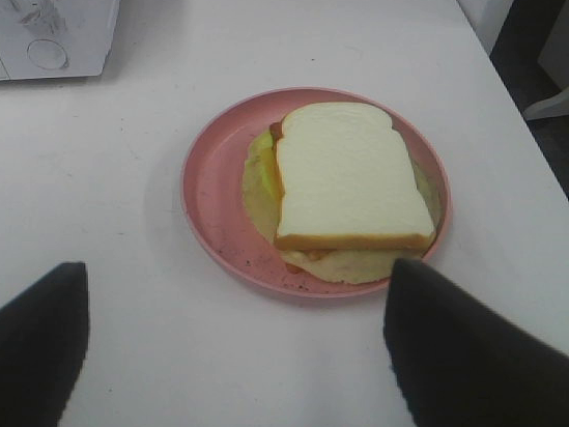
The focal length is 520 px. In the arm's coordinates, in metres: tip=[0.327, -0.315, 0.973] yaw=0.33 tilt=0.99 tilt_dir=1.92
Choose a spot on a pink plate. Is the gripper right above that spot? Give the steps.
Pink plate: at (211, 193)
Going straight down, the gripper lands: below the picture
Gap right in the picture ≈ -0.023 m
Gap up in the picture ≈ 0.190 m
Picture right, in the arm's axes = (cos(yaw), sin(yaw)) = (cos(0.33), sin(0.33)) = (0.946, 0.324)
Picture up, in the arm's axes = (-sin(yaw), cos(yaw)) = (-0.324, 0.946)
Move = gap right × picture right + gap up × picture up = -0.023 × (0.946, 0.324) + 0.190 × (-0.324, 0.946) = (-0.083, 0.172) m
Goal = tip + move = (0.327, -0.315) + (-0.083, 0.172) = (0.244, -0.143) m
Length of the move = √((-0.083)² + 0.172²) = 0.191 m
Lined up (within 0.02 m)? 0.191 ≥ 0.02, so no
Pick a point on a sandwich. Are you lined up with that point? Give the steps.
Sandwich: at (352, 178)
Going straight down, the gripper lands: below the picture
Gap right in the picture ≈ 0.086 m
Gap up in the picture ≈ 0.170 m
Picture right, in the arm's axes = (cos(yaw), sin(yaw)) = (cos(0.33), sin(0.33)) = (0.946, 0.324)
Picture up, in the arm's axes = (-sin(yaw), cos(yaw)) = (-0.324, 0.946)
Move = gap right × picture right + gap up × picture up = 0.086 × (0.946, 0.324) + 0.170 × (-0.324, 0.946) = (0.026, 0.189) m
Goal = tip + move = (0.327, -0.315) + (0.026, 0.189) = (0.353, -0.126) m
Length of the move = √(0.026² + 0.189²) = 0.191 m
Lined up (within 0.02 m)? 0.191 ≥ 0.02, so no
